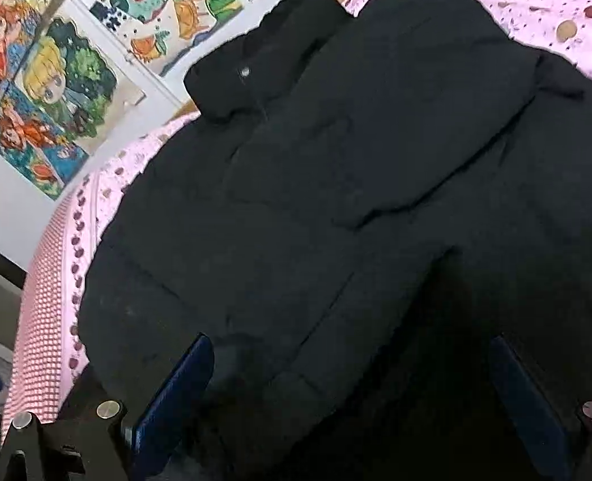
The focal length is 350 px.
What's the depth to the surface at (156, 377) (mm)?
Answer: Roughly 89 mm.
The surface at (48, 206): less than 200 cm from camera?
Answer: yes
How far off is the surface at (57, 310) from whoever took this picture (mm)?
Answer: Depth: 411 mm.
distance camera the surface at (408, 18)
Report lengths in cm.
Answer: The surface at (408, 18) sits about 24.2 cm away.
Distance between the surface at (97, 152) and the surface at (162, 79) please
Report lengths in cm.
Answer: Best guess: 29.1 cm.
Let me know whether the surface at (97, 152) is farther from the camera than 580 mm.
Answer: yes
